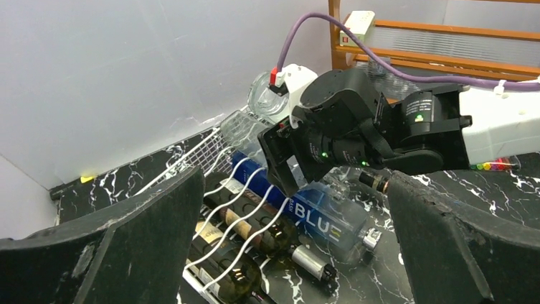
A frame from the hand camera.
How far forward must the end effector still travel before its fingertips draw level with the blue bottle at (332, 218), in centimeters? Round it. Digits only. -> 14
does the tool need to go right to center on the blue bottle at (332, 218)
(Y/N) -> Y.
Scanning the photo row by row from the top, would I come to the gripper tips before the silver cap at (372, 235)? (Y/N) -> Y.
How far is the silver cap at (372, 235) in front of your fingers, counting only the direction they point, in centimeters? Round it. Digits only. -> 11
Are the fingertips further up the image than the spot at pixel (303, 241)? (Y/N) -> Y.
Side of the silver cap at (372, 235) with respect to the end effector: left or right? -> right
